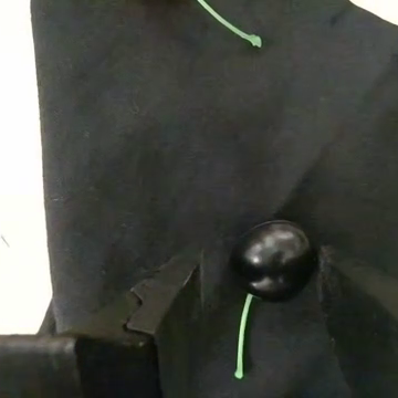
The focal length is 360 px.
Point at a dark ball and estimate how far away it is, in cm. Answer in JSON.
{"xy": [303, 265], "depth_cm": 10.6}
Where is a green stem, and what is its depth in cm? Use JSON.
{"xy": [242, 329], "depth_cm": 12.0}
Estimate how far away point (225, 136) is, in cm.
11.5
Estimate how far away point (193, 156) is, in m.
0.112
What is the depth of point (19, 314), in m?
0.117
